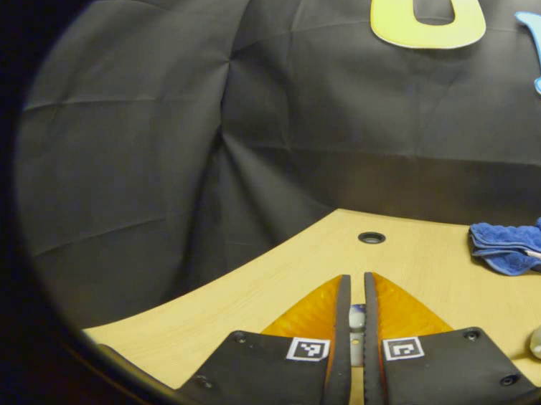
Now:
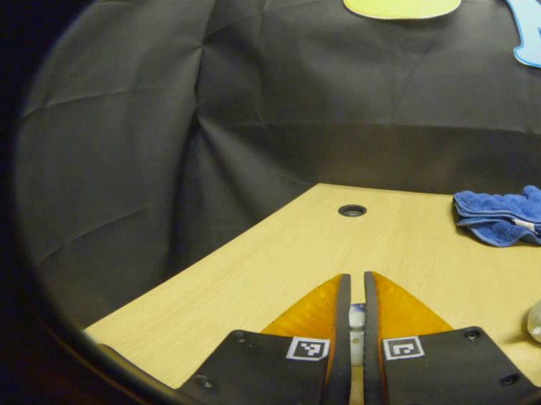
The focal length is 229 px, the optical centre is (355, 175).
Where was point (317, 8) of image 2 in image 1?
[345, 32]
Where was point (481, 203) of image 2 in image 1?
[496, 236]
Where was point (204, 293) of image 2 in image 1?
[223, 309]
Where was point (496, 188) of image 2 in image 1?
[511, 220]
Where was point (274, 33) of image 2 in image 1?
[303, 56]
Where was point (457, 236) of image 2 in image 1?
[472, 265]
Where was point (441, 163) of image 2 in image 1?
[460, 193]
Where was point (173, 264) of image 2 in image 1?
[185, 273]
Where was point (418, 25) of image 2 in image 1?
[444, 54]
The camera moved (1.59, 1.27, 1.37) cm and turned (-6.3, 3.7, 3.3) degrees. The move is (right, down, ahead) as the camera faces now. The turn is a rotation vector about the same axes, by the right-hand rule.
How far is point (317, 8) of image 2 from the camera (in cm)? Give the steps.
Match in image 1: (345, 32)
Lens distortion: too large to triangulate
Estimated depth: about 44.4 cm
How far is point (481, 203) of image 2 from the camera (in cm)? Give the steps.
Match in image 1: (496, 236)
Lens distortion: too large to triangulate
Estimated depth: about 35.8 cm
